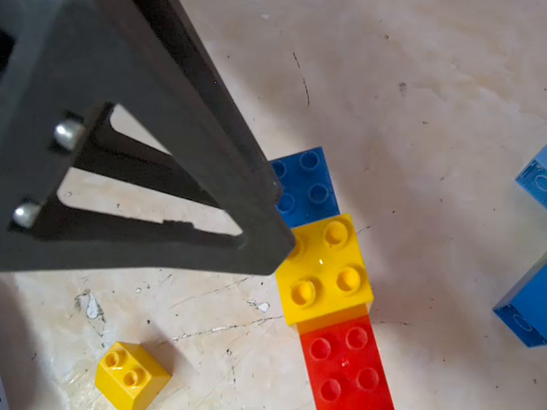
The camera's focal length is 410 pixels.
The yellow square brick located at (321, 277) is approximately 3 centimeters in width.
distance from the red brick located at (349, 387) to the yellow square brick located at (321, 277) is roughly 5 centimeters
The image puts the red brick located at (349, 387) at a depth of 17 centimeters.
